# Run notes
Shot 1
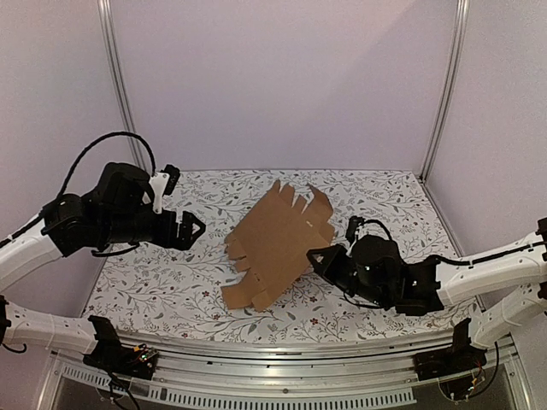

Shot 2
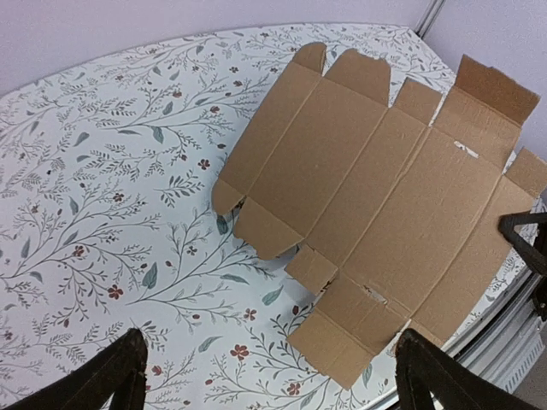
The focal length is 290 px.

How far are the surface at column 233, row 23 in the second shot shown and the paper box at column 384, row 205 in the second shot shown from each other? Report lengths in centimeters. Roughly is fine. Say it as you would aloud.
Fifty-one centimetres
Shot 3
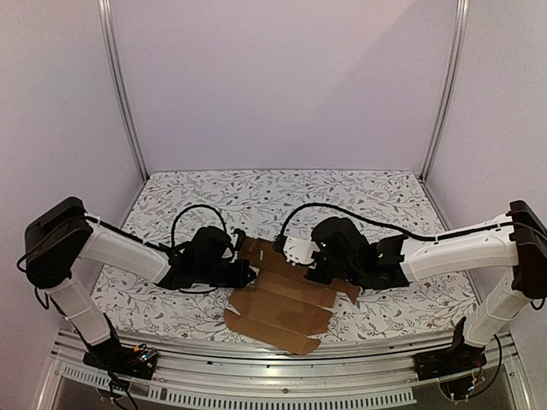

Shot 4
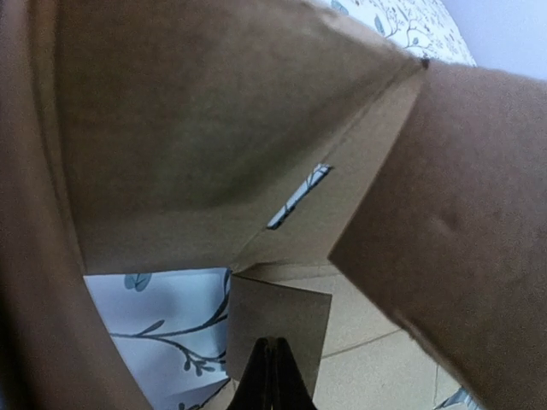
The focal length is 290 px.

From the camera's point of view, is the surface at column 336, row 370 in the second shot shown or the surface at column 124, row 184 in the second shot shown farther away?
The surface at column 124, row 184 in the second shot shown
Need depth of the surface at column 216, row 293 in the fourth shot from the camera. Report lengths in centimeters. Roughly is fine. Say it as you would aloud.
Eleven centimetres
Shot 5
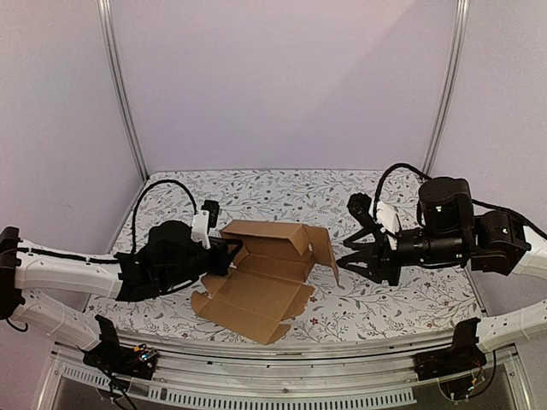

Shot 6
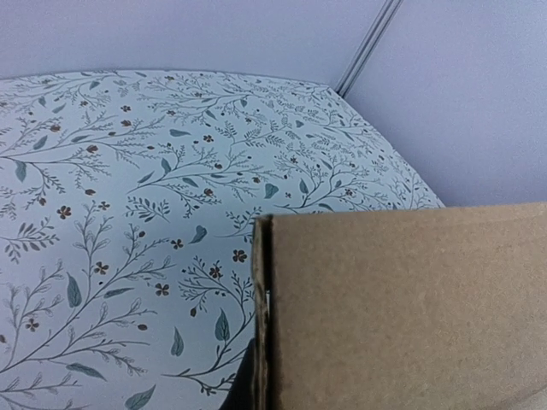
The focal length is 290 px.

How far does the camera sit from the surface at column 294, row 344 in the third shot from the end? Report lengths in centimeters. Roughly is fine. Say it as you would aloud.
Nine centimetres
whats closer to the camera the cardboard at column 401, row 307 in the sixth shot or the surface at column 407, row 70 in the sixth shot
The cardboard at column 401, row 307 in the sixth shot
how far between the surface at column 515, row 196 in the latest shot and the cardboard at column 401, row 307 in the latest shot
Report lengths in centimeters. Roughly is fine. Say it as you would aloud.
Seventy-one centimetres
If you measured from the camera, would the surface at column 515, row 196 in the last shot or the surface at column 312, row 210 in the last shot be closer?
The surface at column 312, row 210 in the last shot
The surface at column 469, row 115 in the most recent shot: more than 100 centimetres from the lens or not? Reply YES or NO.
NO
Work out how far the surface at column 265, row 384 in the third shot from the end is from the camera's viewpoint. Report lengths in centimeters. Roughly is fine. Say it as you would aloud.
Seven centimetres
